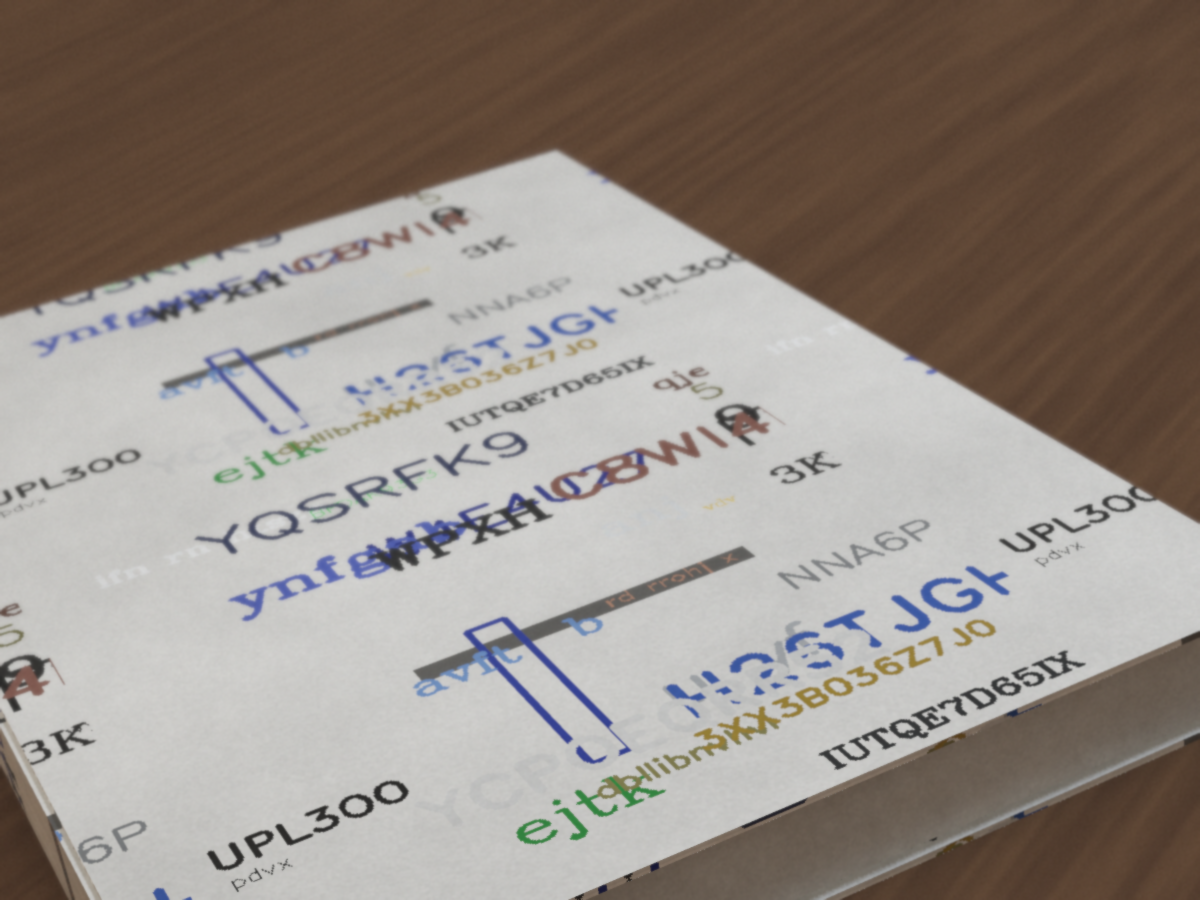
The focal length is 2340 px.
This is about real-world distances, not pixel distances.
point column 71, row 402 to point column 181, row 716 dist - 4 in
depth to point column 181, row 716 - 12 in
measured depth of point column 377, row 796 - 11 in
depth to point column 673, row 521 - 13 in
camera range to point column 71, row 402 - 15 in
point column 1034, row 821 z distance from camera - 11 in
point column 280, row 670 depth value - 12 in
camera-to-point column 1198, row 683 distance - 11 in
